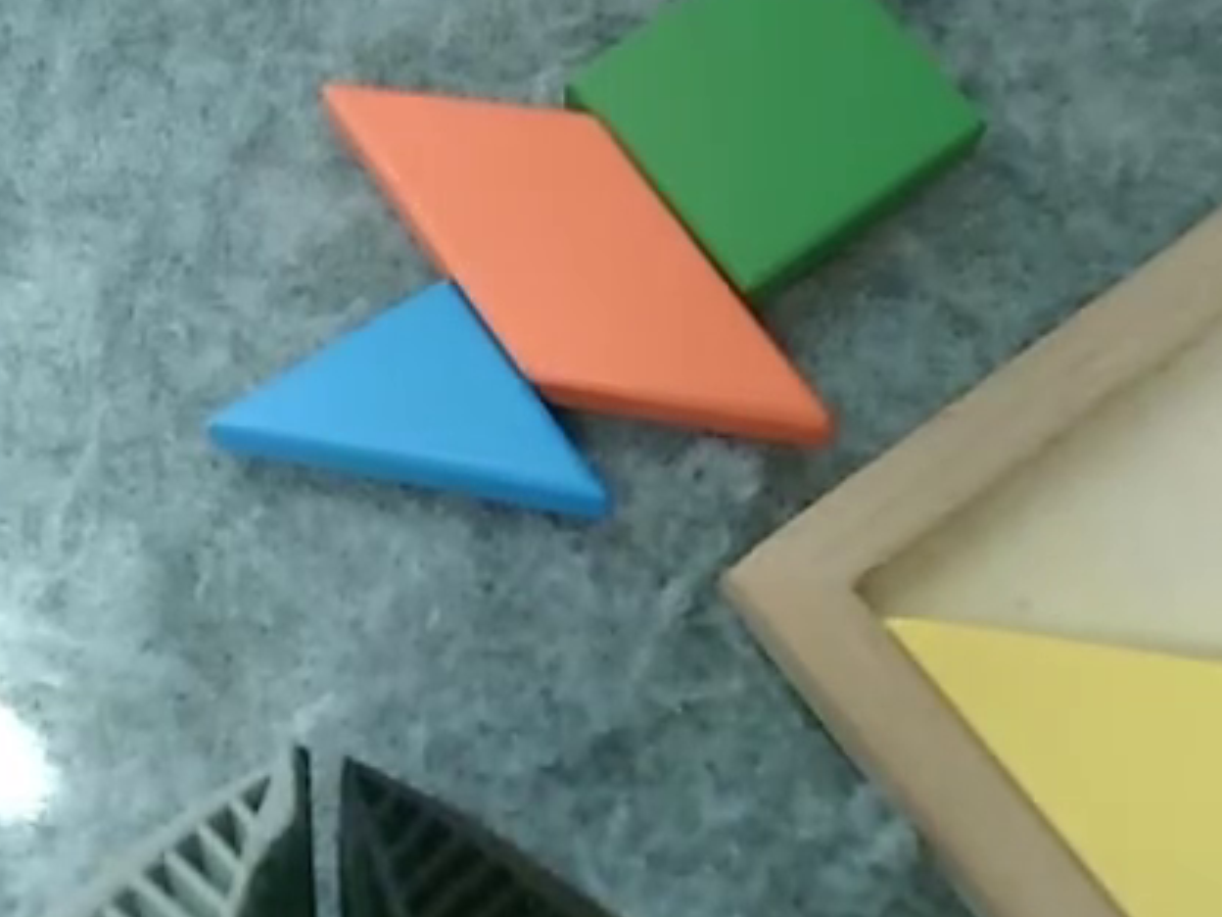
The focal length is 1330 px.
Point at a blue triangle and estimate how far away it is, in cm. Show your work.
Location: (412, 410)
Opposite edges: (406, 483), (442, 283)
Size in pixels = √((442 - 406)² + (483 - 283)²) = 203 px
Real size ≈ 2.2 cm
Distance from the camera = focal length × real size / size in pixels = 1330 × 2.2 / 203 = 14.4 cm
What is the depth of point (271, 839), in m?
0.111
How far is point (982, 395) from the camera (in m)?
0.140
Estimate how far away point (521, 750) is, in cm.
13.9
